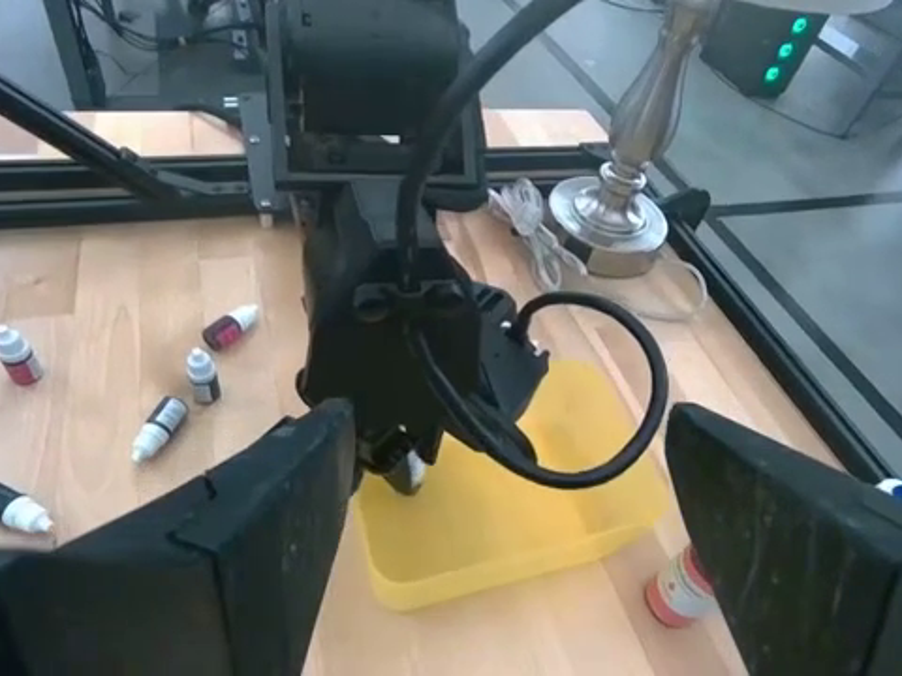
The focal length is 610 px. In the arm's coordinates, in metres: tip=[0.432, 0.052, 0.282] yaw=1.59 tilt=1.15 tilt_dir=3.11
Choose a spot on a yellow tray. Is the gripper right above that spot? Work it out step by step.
Yellow tray: pixel (485, 532)
Spot straight below the gripper: below the picture
Gap right in the picture ≈ 0.047 m
Gap up in the picture ≈ 0.134 m
Picture right, in the arm's axes = (cos(yaw), sin(yaw)) = (cos(1.59), sin(1.59)) = (-0.019, 1.000)
Picture up, in the arm's axes = (-sin(yaw), cos(yaw)) = (-1.000, -0.019)
Move = gap right × picture right + gap up × picture up = 0.047 × (-0.019, 1.000) + 0.134 × (-1.000, -0.019) = (-0.135, 0.044) m
Target = tip + move = (0.432, 0.052) + (-0.135, 0.044) = (0.297, 0.096) m
Length of the move = √((-0.135)² + 0.044²) = 0.142 m
Lined up (within 0.02 m)? 0.142 ≥ 0.02, so no
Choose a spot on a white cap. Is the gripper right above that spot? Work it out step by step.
White cap: pixel (247, 312)
Spot straight below the gripper: below the picture
Gap right in the picture ≈ -0.145 m
Gap up in the picture ≈ 0.291 m
Picture right, in the arm's axes = (cos(yaw), sin(yaw)) = (cos(1.59), sin(1.59)) = (-0.019, 1.000)
Picture up, in the arm's axes = (-sin(yaw), cos(yaw)) = (-1.000, -0.019)
Move = gap right × picture right + gap up × picture up = -0.145 × (-0.019, 1.000) + 0.291 × (-1.000, -0.019) = (-0.288, -0.151) m
Target = tip + move = (0.432, 0.052) + (-0.288, -0.151) = (0.144, -0.099) m
Length of the move = √((-0.288)² + (-0.151)²) = 0.325 m
Lined up (within 0.02 m)? 0.325 ≥ 0.02, so no
